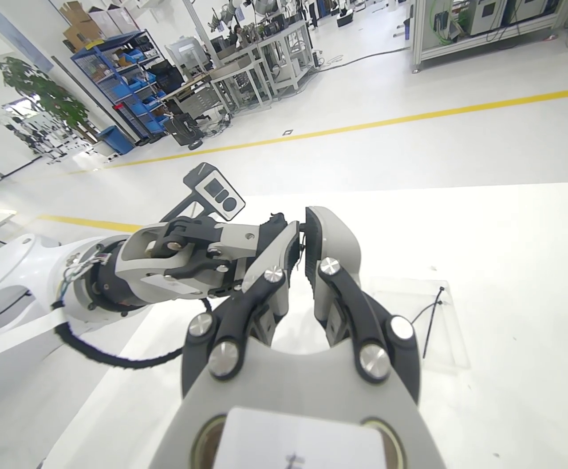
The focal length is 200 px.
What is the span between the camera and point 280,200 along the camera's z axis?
543 mm

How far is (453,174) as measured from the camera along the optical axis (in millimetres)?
1333

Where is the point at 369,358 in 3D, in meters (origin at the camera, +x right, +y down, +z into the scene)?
(0.020, 0.040, 0.057)

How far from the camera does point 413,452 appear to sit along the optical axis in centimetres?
4.3

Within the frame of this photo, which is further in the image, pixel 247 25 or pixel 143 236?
pixel 247 25

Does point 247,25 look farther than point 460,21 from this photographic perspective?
Yes

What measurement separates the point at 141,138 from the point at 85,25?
1.847 meters

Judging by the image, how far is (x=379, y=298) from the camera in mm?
297

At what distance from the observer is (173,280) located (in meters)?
0.141

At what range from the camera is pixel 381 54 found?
10.958 ft

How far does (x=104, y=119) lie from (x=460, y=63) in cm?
616.6

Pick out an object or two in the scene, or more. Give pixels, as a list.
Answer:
- clear tray [416, 312]

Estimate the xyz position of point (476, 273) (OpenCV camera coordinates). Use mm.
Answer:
(249, 77, 281)

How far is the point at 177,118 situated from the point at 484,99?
13.179 feet

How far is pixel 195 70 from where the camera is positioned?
11.262 feet

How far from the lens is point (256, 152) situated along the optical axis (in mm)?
2439

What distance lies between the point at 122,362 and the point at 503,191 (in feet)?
1.818

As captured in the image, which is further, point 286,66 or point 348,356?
point 286,66
